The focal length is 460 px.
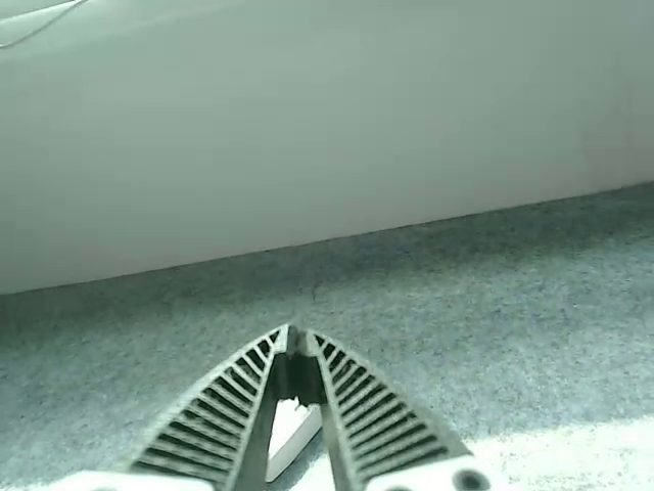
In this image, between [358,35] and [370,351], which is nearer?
[370,351]

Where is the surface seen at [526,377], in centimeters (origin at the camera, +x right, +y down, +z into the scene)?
(9.4, 6.6, 23.2)

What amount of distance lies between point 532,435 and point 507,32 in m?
0.29

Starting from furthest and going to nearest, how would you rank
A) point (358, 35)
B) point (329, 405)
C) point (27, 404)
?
point (358, 35), point (27, 404), point (329, 405)

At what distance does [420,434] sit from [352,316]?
0.20 m

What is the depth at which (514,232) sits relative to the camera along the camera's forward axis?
317mm

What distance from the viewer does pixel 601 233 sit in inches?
11.80

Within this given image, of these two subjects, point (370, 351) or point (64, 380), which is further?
point (64, 380)

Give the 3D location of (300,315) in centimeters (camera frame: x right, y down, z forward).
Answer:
(-2.4, 4.4, 29.5)

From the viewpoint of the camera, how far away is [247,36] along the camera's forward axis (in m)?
0.36

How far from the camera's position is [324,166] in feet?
1.31

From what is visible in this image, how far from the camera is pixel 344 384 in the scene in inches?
4.10

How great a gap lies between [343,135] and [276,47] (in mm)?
86

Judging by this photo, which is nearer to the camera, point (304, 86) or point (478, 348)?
point (478, 348)

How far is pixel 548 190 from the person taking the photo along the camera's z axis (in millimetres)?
364

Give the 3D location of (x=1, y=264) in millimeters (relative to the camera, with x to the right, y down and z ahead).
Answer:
(-319, 17, 436)

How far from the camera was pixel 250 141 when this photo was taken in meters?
0.40

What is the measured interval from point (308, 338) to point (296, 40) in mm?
304

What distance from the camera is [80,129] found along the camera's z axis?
15.89 inches

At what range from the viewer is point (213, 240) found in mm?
398

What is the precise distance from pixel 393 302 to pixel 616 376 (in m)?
0.12

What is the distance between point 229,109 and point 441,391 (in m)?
0.28

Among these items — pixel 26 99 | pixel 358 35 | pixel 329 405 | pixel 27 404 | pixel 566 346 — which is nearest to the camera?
pixel 329 405
